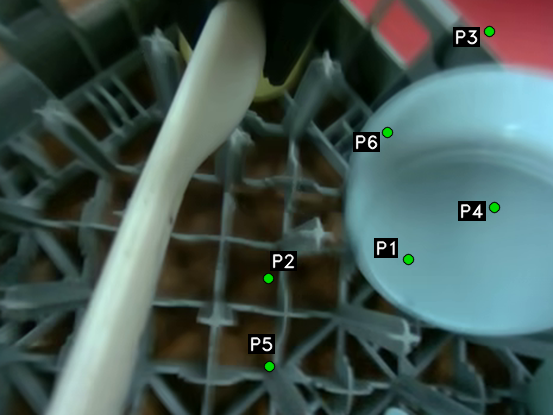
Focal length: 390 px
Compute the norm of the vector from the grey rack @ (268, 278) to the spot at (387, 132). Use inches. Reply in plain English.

A string stretched from the grey rack @ (268, 278) to the spot at (387, 132) would measure 4.7in.

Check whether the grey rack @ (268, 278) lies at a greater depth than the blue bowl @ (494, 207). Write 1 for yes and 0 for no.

1

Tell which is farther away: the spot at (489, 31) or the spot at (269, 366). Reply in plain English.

Of the pair the spot at (489, 31) and the spot at (269, 366), the one farther out is the spot at (489, 31).

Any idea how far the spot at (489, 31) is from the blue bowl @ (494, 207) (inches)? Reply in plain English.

From the spot at (489, 31) to the blue bowl @ (494, 207) it is 8.4in.

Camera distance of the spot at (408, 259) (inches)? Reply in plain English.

In this image, the depth of the spot at (408, 259) is roughly 6.7in.

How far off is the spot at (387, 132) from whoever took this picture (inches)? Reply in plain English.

Measured from the camera, the spot at (387, 132) is 6.3in away.

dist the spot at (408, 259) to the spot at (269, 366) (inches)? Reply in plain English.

A straight line from the spot at (408, 259) to the spot at (269, 366) would be 4.2in long.

